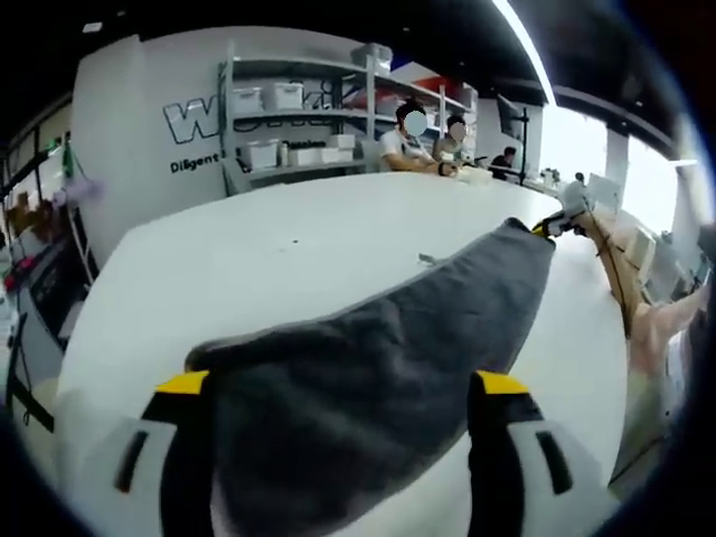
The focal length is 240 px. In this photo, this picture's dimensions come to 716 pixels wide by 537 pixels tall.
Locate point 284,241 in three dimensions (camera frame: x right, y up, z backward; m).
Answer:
(-0.126, 0.050, -0.429)

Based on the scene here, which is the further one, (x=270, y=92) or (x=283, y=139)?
(x=283, y=139)

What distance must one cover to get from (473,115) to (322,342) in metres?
5.91

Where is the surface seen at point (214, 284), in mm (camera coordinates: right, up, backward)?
(-203, -25, -305)

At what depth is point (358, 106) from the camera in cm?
254.5

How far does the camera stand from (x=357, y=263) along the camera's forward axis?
0.36 m

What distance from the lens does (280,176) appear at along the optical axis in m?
2.39

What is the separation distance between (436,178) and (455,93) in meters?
4.85

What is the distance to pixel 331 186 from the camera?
2.826 feet

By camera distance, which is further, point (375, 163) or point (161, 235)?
point (375, 163)

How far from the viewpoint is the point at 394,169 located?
57.52 inches

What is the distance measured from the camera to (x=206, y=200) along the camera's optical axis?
6.679ft

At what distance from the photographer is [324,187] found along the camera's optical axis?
847 mm

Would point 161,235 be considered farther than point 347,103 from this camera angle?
No

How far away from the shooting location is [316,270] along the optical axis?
0.34m

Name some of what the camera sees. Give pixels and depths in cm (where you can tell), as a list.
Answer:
- white table [291,241]: 42.9 cm
- dark grey towel [369,369]

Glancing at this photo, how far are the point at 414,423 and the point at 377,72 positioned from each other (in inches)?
120.12

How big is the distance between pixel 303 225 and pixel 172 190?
2.18 meters
